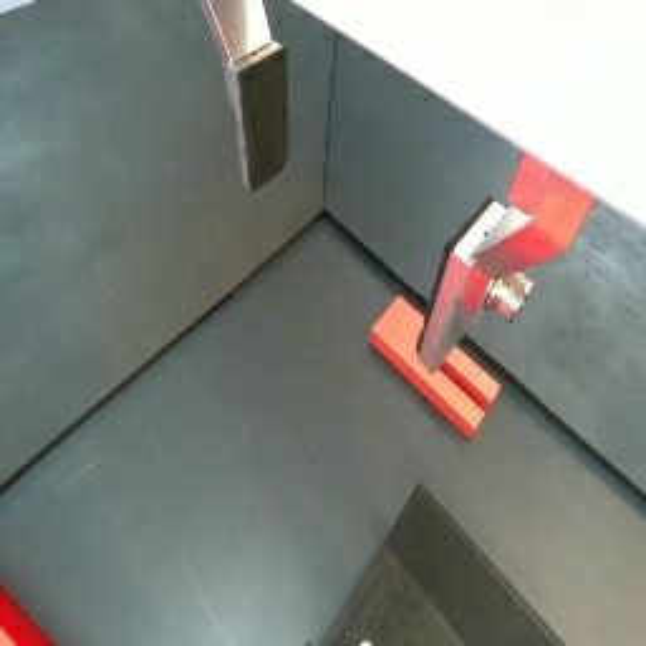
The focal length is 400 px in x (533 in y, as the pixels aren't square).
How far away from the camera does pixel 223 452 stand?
0.970ft

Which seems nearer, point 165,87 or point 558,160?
point 558,160

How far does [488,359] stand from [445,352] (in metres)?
0.231

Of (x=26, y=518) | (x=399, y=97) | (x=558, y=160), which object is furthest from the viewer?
(x=399, y=97)

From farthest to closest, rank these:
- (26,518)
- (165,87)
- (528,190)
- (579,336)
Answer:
(165,87), (579,336), (26,518), (528,190)

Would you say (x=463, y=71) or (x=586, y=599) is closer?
(x=463, y=71)

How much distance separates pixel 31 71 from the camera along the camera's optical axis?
0.903ft

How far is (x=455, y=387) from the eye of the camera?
0.306 m

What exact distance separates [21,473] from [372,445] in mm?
259

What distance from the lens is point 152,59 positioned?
31.5 centimetres

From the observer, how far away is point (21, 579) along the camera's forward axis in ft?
0.835

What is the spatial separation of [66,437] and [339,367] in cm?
21.6

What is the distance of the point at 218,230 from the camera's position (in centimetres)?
34.9

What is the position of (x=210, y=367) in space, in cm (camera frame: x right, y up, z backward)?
(-8.7, -2.6, -33.0)

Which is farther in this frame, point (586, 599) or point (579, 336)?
point (579, 336)

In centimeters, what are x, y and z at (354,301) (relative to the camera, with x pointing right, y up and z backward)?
(3.6, 1.7, -36.4)

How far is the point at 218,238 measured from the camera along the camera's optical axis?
34.9 centimetres

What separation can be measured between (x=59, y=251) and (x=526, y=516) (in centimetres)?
36.5

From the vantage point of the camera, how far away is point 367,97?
0.385m

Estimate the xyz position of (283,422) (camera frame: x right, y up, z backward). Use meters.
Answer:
(-0.025, -0.057, -0.307)

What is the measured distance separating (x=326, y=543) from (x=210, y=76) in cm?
29.8

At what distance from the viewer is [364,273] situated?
14.93 inches

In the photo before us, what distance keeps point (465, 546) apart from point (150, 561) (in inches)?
7.94
